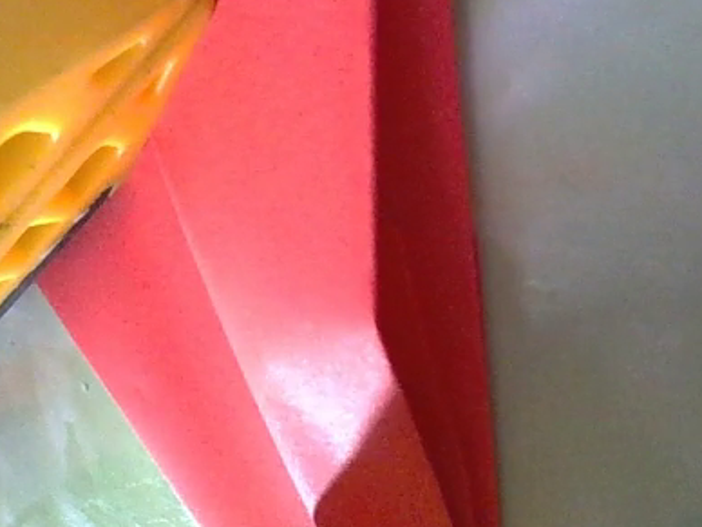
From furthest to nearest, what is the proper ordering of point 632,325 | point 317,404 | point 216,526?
point 216,526 > point 317,404 > point 632,325

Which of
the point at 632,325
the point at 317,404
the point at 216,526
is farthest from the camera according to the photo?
the point at 216,526

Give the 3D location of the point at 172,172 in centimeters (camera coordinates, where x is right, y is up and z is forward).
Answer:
(-2.2, 1.1, 8.5)

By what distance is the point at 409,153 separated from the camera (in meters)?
0.07

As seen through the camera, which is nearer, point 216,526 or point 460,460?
point 460,460

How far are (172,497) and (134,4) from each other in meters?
0.08

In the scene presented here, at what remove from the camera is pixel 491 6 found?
2.31 inches

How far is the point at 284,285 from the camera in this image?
7.7cm

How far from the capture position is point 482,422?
0.223ft

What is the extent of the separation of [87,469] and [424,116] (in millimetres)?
106

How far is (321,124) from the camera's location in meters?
0.07

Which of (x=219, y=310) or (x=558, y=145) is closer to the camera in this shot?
(x=558, y=145)

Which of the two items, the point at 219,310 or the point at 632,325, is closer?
the point at 632,325

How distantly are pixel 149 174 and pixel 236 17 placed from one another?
2.7 centimetres

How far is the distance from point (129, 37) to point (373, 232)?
28 mm

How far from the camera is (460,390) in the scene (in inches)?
2.69

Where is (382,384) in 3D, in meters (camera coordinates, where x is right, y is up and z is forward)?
(0.003, -0.012, 0.073)

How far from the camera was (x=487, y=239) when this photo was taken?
6.4 centimetres

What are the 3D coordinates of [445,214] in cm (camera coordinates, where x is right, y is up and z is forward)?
(0.8, 0.4, 6.5)

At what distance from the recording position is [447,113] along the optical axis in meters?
0.06

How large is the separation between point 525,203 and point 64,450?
0.12m

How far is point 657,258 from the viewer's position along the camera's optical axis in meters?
0.06
